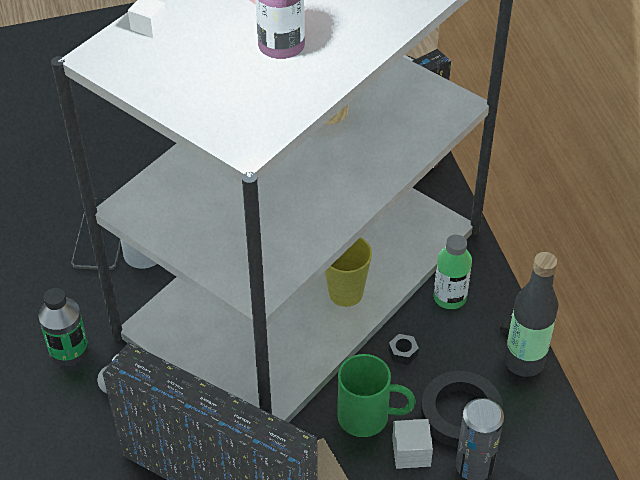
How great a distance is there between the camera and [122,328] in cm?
183.5

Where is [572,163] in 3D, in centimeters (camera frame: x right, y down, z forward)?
(43.6, -13.2, 211.5)

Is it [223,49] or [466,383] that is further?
[466,383]

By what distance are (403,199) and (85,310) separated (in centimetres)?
54.0

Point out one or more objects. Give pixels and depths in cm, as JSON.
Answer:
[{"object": "block", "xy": [147, 17], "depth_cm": 143.7}, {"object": "box", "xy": [199, 426], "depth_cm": 151.3}]

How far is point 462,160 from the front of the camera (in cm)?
270.5

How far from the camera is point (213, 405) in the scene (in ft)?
4.999

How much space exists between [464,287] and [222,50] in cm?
59.9

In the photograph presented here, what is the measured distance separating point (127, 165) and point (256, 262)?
28.95 inches

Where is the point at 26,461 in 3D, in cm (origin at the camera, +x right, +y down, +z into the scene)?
(-40.9, 30.9, 170.7)

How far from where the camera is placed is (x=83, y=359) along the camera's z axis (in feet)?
5.968

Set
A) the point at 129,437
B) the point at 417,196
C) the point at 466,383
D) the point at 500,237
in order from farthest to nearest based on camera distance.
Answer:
the point at 500,237 → the point at 417,196 → the point at 466,383 → the point at 129,437

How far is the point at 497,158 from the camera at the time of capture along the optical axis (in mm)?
2481

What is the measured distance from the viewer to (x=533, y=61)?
218.4 cm

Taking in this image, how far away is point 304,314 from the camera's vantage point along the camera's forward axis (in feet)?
6.070

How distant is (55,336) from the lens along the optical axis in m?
1.755

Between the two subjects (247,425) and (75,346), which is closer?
(247,425)

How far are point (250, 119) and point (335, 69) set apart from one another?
0.127 metres
